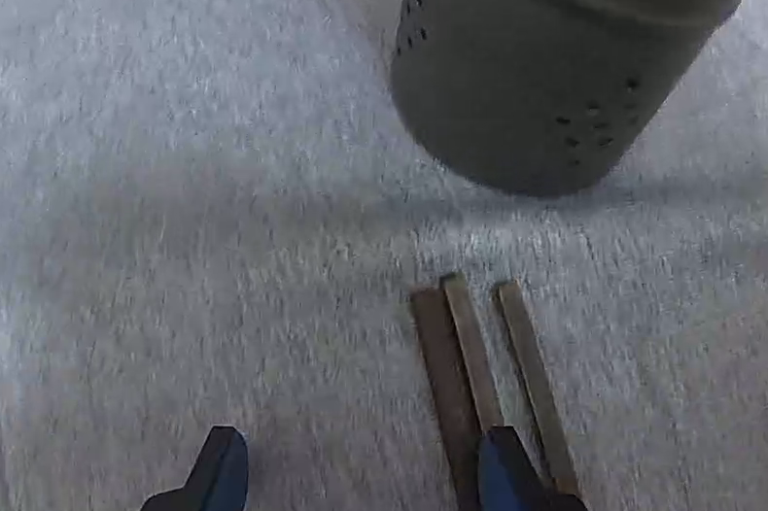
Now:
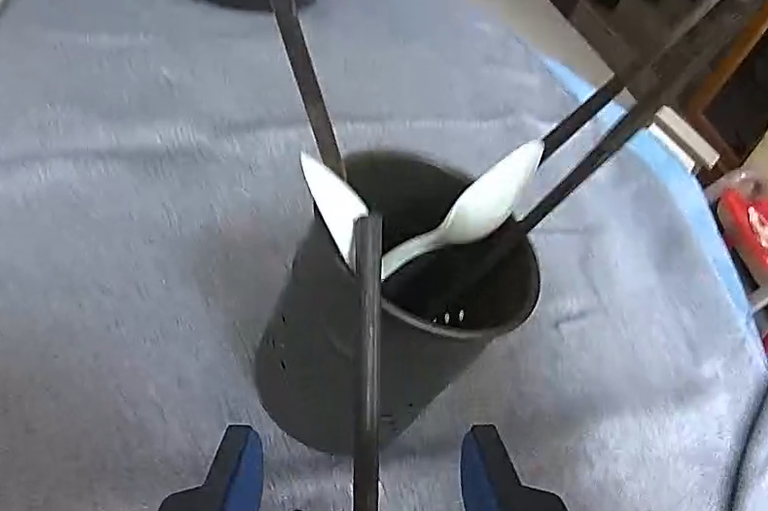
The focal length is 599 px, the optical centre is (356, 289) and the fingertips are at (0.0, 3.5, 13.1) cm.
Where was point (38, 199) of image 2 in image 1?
out of view
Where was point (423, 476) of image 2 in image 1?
[644, 232]
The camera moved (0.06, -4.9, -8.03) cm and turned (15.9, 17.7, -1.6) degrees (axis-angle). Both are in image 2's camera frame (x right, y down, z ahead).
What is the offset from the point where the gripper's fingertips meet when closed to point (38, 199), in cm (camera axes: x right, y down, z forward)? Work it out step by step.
Same point in image 1: out of view, so can't triangulate
Depth by eye ≈ 26.1 cm
Right of the camera ≈ -15.6 cm
Down from the camera ≈ -4.4 cm
Offset = (right, down, depth) - fingertips = (-15.6, -4.4, 26.1) - (0.0, 3.5, 13.1) = (-15.6, -7.9, 13.0) cm
Between the fingers? no
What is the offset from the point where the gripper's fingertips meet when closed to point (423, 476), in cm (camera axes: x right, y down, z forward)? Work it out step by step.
Same point in image 1: (644, 232)
Lens distortion: too large to triangulate
Depth by eye ≈ 24.9 cm
Right of the camera ≈ 2.9 cm
Down from the camera ≈ 8.1 cm
Offset = (right, down, depth) - fingertips = (2.9, 8.1, 24.9) - (0.0, 3.5, 13.1) = (2.9, 4.6, 11.8) cm
Between the fingers? no
